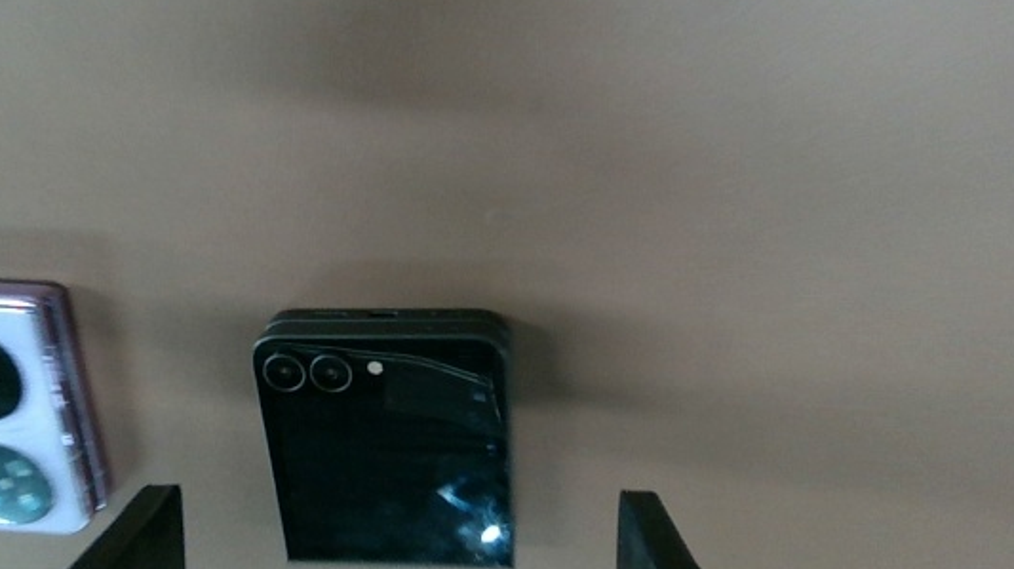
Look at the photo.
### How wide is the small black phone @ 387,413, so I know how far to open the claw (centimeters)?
Measured across, the small black phone @ 387,413 comes to 7 cm.

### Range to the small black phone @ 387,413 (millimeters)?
In this image, the depth of the small black phone @ 387,413 is roughly 209 mm.

